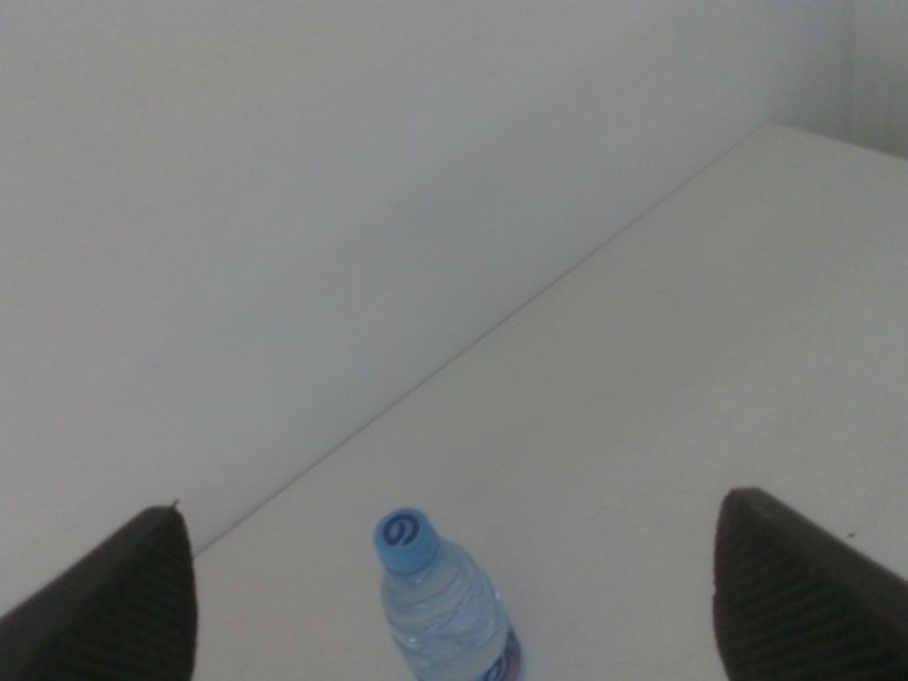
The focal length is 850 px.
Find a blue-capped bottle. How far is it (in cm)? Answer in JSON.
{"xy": [454, 636], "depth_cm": 46.6}
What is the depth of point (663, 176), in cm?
82.9
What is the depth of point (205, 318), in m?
0.60
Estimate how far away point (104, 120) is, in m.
0.50
